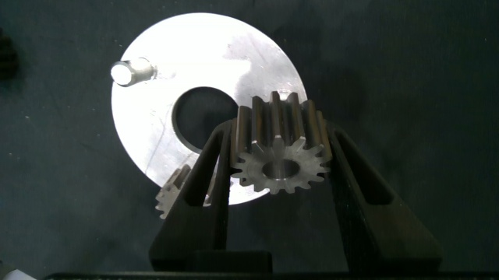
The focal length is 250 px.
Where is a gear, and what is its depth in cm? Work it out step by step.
Location: (281, 155)
Edge pixels: (231, 143), (328, 143)
Size in pixels = 328 - 231 = 97 px
Physical size ~ 3.7 cm
Depth = focal length * physical size / size in pixels = 250 * 3.7 / 97 = 9.5 cm
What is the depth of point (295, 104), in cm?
10.5
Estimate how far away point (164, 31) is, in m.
0.157
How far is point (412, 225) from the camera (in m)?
0.069
